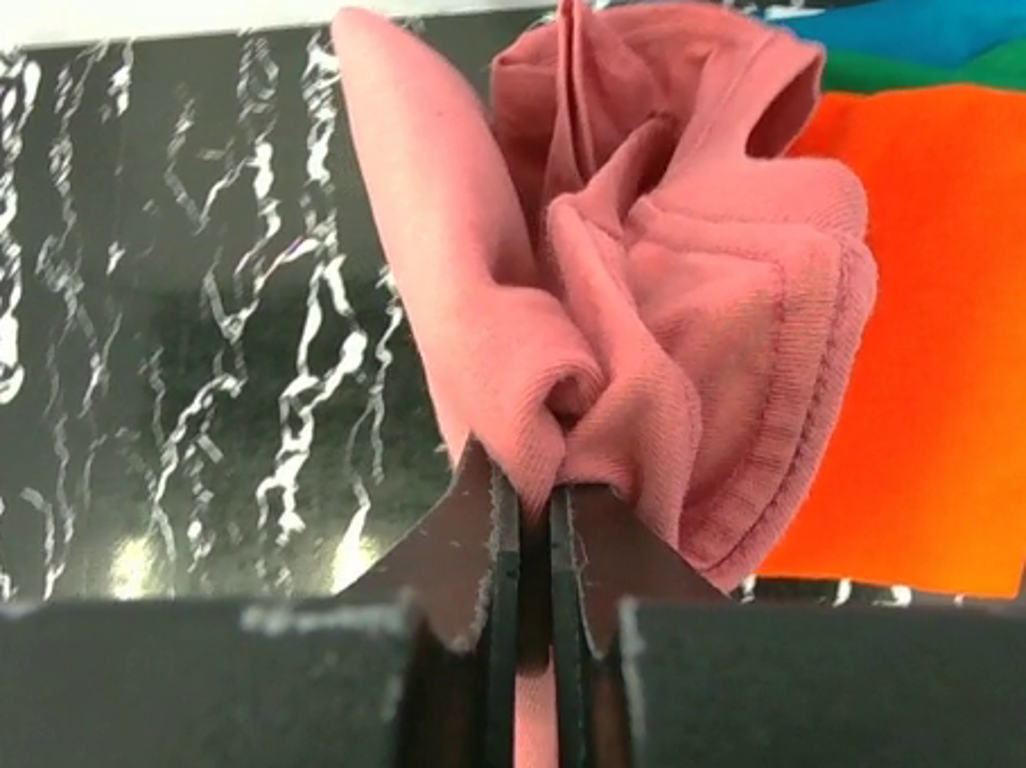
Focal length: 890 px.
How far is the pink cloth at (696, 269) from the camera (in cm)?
12.9
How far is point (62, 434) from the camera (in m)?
0.500
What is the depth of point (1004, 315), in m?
0.329
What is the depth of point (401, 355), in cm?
46.4
